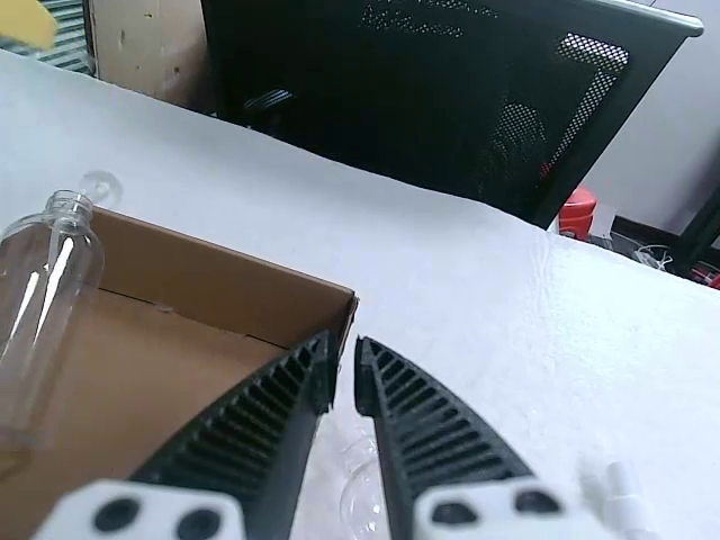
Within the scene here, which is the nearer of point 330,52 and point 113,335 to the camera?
point 113,335

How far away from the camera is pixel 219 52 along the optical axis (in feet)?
2.037

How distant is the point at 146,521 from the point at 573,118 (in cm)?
54.0

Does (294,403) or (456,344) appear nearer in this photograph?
(294,403)

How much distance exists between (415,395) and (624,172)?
2.523 m

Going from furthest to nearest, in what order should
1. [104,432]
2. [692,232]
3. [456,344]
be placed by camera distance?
[692,232], [456,344], [104,432]

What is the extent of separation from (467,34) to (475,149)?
132 millimetres

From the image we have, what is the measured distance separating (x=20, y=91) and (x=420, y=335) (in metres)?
0.384

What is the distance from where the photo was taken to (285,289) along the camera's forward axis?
25.3cm

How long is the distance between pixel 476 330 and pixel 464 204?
165 millimetres

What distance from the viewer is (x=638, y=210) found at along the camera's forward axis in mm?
2397

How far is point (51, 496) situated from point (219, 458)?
0.530ft

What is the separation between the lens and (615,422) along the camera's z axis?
298mm

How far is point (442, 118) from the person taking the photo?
22.37 inches

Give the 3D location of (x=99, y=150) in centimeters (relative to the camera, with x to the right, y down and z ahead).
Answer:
(-20.1, -9.0, 38.0)

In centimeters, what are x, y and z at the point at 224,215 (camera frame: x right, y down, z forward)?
(-10.2, -3.9, 35.8)

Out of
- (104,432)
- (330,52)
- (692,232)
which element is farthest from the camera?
(692,232)

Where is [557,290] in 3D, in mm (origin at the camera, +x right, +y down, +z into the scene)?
(144, 16, 388)

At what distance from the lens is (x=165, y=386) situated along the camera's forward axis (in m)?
0.250

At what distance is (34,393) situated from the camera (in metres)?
0.231

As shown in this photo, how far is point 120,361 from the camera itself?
0.254 m

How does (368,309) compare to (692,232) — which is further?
(692,232)

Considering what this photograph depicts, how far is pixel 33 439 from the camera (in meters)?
0.216
